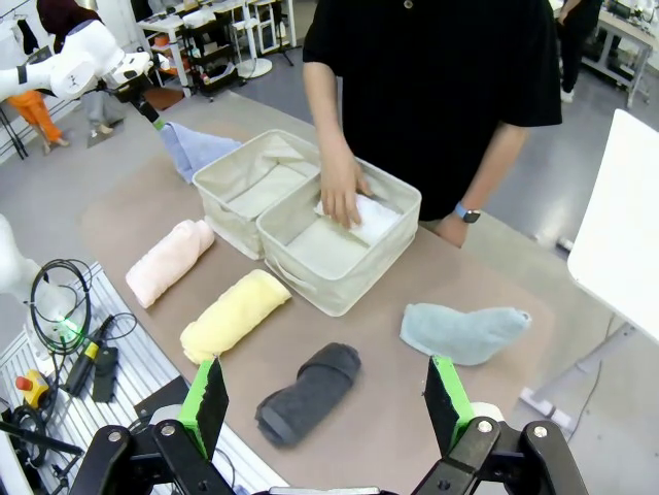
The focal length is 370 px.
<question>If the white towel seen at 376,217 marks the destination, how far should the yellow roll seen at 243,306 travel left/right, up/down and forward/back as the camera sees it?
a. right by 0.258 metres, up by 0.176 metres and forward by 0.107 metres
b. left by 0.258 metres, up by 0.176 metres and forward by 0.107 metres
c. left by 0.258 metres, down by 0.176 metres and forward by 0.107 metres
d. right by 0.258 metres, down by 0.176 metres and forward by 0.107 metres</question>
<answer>a</answer>
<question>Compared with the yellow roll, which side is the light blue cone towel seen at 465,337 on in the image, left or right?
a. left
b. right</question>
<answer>b</answer>
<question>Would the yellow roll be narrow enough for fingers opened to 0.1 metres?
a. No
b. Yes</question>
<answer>b</answer>
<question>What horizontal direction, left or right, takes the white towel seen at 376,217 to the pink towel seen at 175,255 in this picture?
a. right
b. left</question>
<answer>b</answer>
